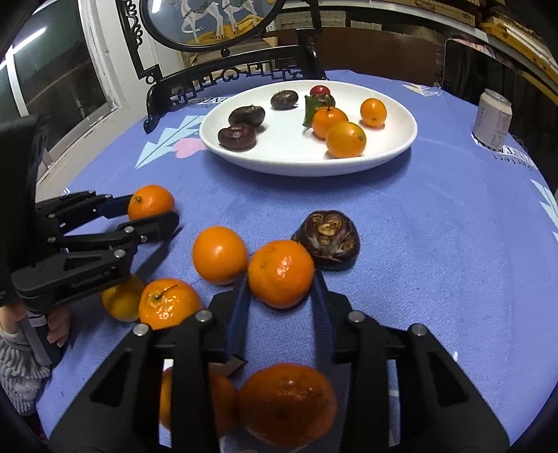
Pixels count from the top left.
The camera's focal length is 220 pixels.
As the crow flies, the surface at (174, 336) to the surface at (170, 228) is 10.8 cm.
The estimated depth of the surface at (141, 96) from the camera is 96.5 cm.
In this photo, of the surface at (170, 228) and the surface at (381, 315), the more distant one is the surface at (170, 228).
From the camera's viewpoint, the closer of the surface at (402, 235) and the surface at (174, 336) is the surface at (174, 336).
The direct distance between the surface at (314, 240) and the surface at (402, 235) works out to 7.1 cm.
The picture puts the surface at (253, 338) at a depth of 11.1 cm.
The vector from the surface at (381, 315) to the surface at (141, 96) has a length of 152.0 cm.
